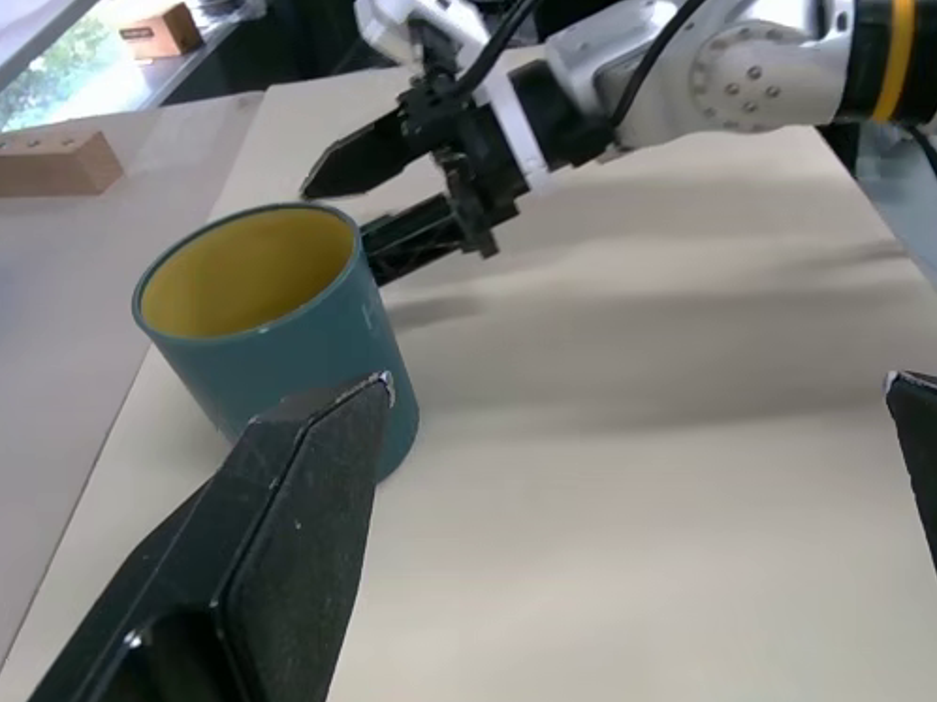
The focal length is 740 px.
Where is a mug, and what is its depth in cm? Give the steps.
Position in the image: (279, 337)
Endpoints: (186, 389), (389, 318)
Apparent size = √((389 − 186)² + (389 − 318)²) = 215 px
Real size ≈ 8.0 cm
Depth = focal length × real size / apparent size = 740 × 8.0 / 215 = 27.5 cm
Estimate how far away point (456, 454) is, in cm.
31.8
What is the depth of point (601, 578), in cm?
26.8
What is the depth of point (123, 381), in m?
0.384
